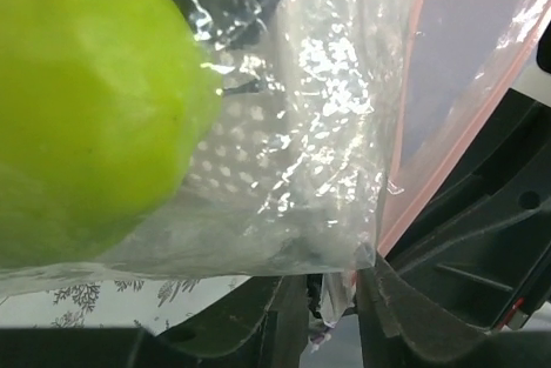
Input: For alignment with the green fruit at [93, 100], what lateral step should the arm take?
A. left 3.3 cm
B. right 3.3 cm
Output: A
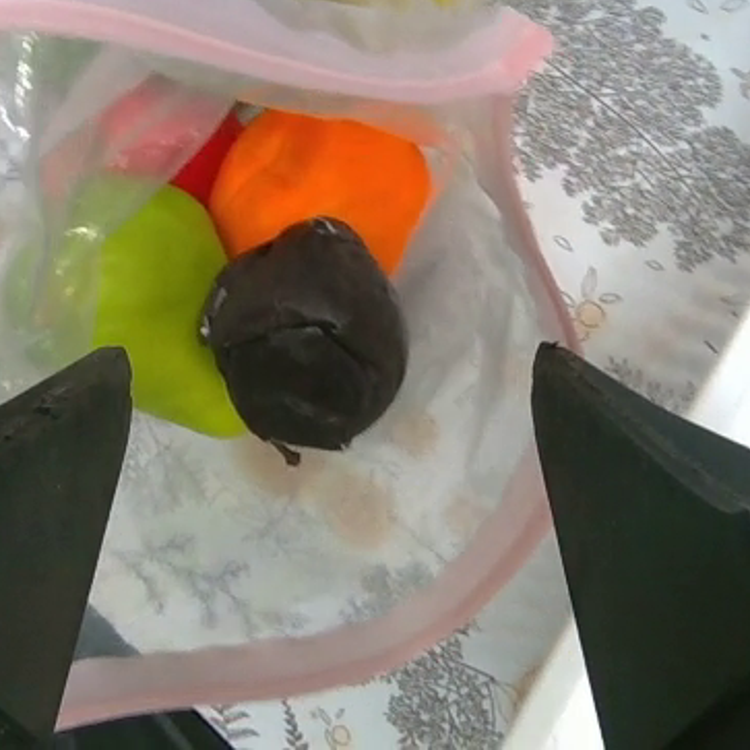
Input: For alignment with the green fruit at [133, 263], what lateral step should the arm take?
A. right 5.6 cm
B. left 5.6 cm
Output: B
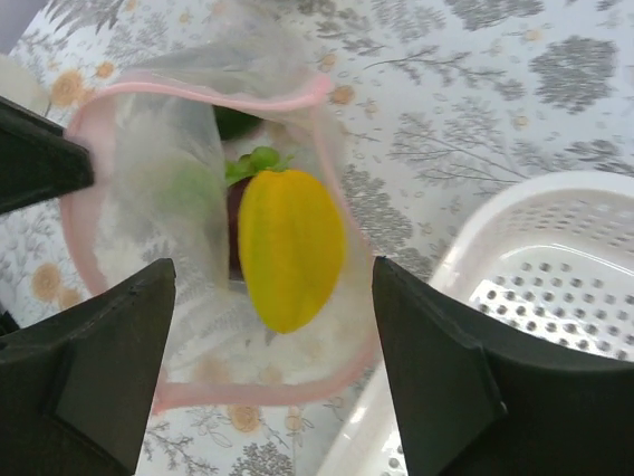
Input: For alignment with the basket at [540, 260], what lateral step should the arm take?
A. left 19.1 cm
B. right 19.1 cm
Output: B
